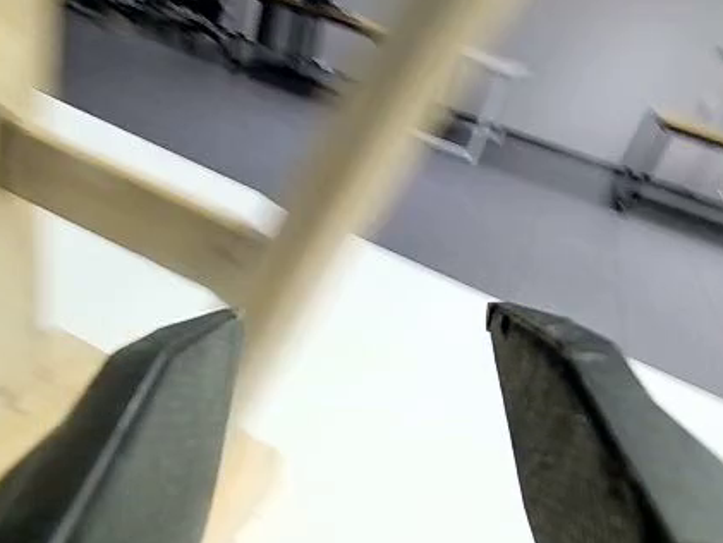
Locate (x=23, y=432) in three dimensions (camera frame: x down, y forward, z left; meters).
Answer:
(0.067, 0.229, 0.142)

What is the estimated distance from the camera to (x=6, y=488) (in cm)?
5.7

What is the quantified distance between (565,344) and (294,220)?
94 mm

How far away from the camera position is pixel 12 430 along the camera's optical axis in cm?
22.9

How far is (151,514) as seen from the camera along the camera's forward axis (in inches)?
2.63

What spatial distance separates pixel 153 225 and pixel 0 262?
0.246 ft

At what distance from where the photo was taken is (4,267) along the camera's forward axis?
20.4cm

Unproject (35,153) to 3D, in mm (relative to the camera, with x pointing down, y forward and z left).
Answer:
(-39, 177, 108)

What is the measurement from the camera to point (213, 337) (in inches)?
3.39

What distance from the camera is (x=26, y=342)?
0.748 feet

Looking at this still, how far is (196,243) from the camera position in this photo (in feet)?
0.549

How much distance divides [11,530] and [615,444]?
2.48 inches

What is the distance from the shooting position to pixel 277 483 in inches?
10.02

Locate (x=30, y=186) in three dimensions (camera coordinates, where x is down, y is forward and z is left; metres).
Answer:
(-0.029, 0.181, 0.112)

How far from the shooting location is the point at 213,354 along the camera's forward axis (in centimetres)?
8.8
